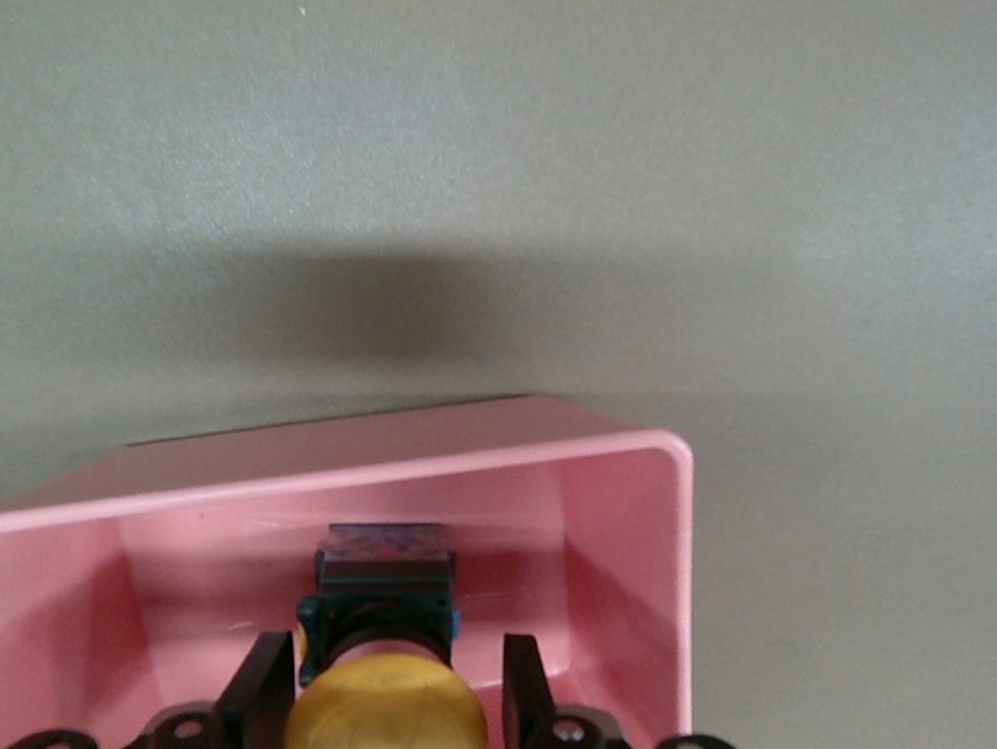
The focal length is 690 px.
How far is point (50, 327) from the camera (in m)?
0.177
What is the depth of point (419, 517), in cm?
20.1
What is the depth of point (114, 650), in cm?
17.8
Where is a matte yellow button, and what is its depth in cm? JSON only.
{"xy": [385, 735], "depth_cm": 12.4}
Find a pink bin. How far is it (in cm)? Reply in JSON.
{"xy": [91, 606], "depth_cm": 16.9}
